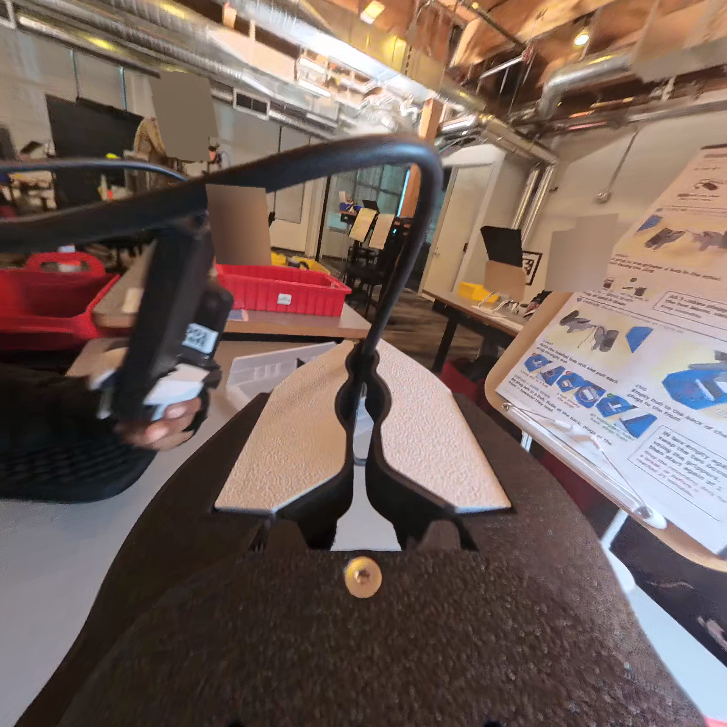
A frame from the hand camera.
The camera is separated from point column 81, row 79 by 452.0 cm.
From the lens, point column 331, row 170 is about 6.8 cm away.
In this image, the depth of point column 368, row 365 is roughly 11.6 cm.
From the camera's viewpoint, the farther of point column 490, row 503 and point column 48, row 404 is point column 48, row 404.
